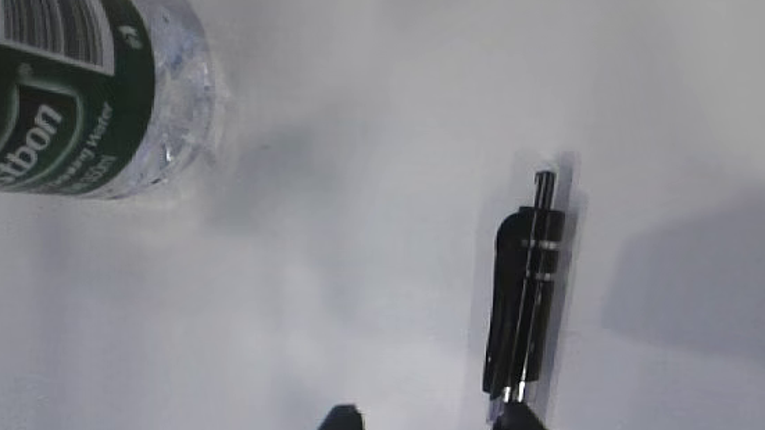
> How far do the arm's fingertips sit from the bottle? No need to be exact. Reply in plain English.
The bottle is 4 in away.
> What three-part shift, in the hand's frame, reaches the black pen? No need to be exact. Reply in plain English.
1 in right, 1 in up and 2 in forward in the hand's frame.
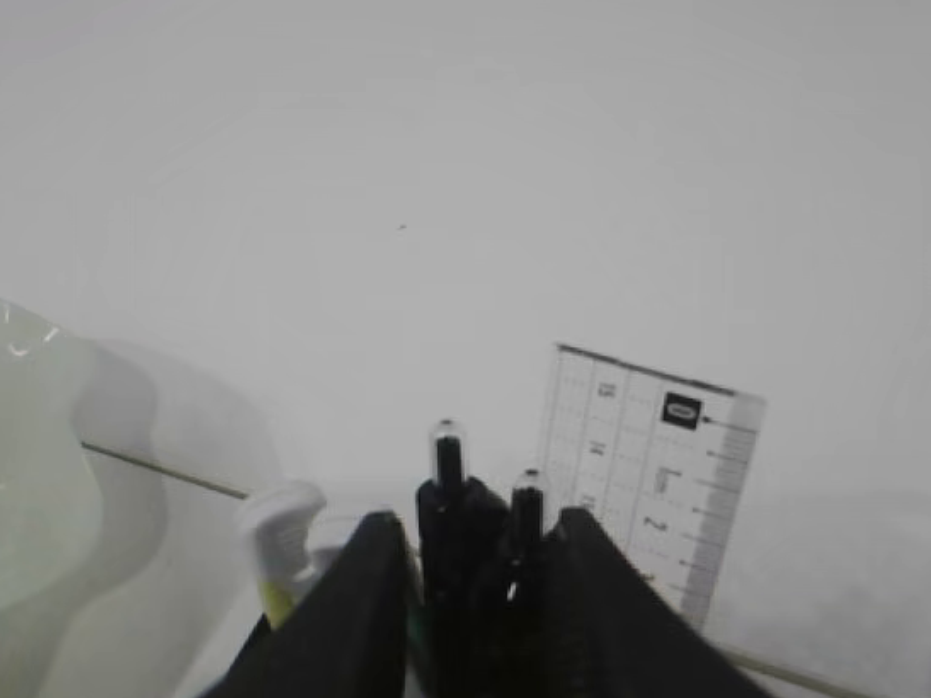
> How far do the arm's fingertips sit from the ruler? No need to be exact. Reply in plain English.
The ruler is 1 in away.
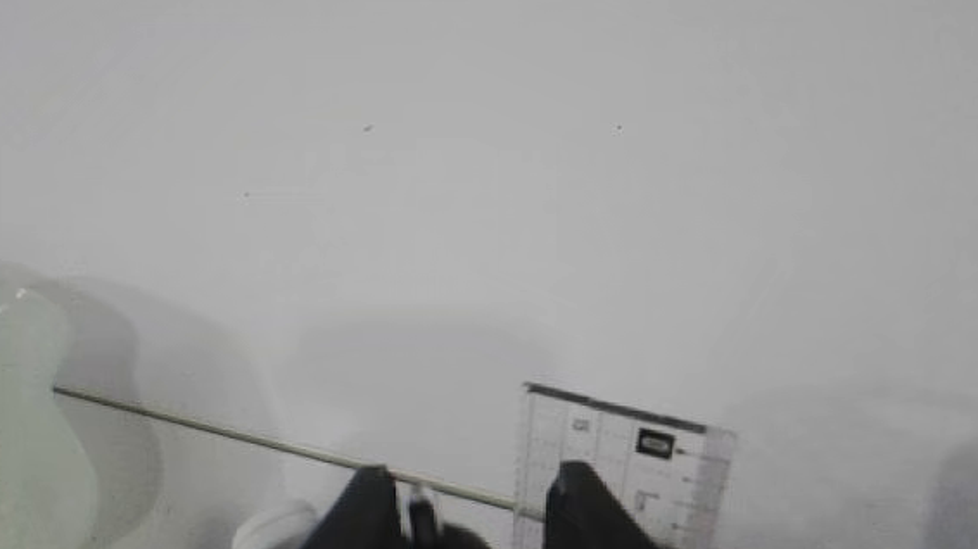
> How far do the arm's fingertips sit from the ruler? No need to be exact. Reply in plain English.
The ruler is 1 in away.
